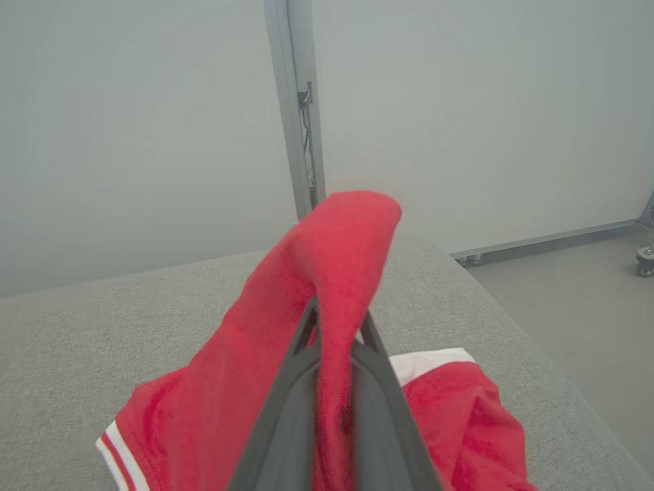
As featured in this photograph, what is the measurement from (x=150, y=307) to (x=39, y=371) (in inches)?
4.23

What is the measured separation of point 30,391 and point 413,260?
384 mm

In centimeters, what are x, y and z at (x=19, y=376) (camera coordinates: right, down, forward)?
(-27.9, 11.8, 29.0)

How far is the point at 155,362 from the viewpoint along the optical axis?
11.09 inches

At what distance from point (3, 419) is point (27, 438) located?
4.2 cm

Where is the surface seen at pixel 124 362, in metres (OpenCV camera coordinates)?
(-0.178, 0.103, 0.287)

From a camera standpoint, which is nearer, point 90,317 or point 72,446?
point 72,446

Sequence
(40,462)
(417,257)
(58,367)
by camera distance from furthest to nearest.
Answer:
(417,257), (58,367), (40,462)

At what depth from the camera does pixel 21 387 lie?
27.8cm

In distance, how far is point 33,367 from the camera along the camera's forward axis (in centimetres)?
29.8

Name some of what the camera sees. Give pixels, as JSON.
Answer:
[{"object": "grey post", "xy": [297, 110]}, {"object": "garment", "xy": [331, 246]}, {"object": "white band", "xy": [429, 363]}]

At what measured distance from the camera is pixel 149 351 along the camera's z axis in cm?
29.4

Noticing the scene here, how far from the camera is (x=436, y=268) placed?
362 mm

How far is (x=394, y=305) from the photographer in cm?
31.6

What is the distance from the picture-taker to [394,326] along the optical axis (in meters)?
0.29

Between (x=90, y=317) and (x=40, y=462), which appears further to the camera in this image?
(x=90, y=317)

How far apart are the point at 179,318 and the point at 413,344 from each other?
228 millimetres

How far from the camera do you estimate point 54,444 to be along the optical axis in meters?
0.22
